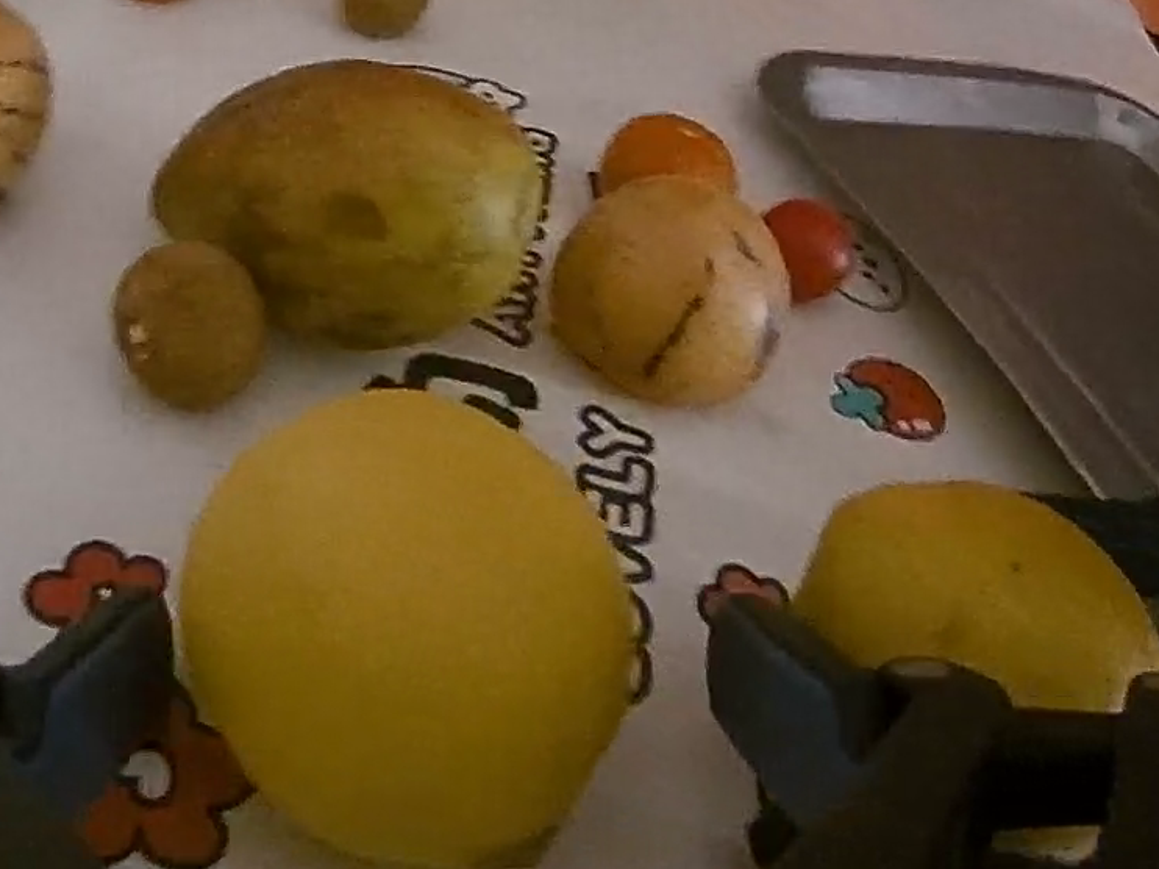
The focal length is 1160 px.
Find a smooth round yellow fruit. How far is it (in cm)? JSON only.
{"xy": [399, 590], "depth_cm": 12.3}
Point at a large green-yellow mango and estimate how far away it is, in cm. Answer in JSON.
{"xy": [372, 196], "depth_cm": 18.9}
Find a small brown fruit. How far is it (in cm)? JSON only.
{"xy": [191, 314], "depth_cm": 18.9}
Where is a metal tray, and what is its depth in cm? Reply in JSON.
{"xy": [1136, 294], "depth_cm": 30.6}
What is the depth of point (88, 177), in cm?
24.4
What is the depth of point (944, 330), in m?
0.270
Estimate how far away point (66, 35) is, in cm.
28.9
